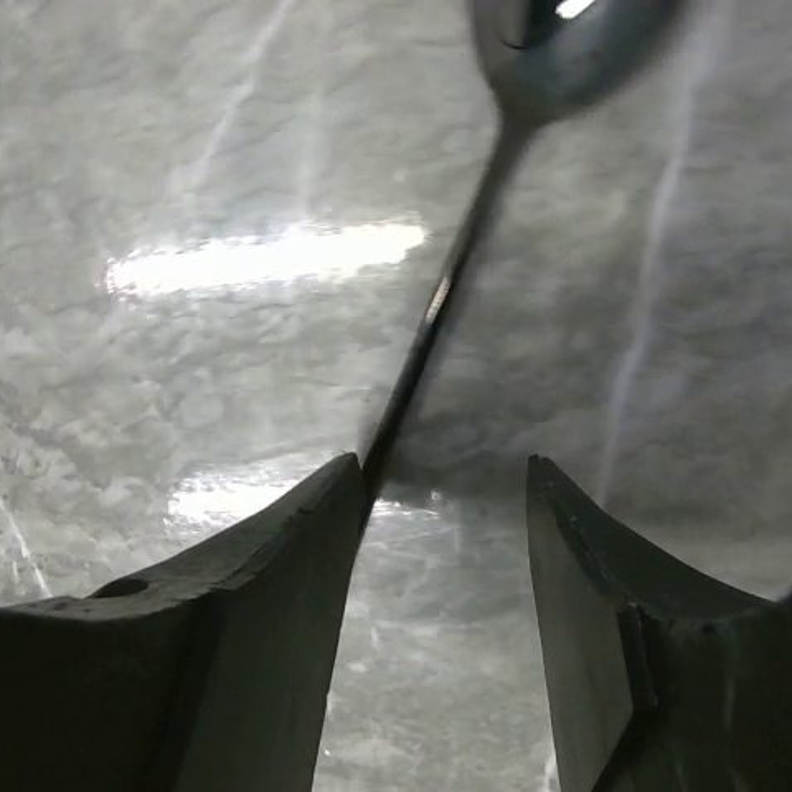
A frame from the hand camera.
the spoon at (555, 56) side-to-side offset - Right by 2.3 centimetres
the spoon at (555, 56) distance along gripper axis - 4.8 centimetres
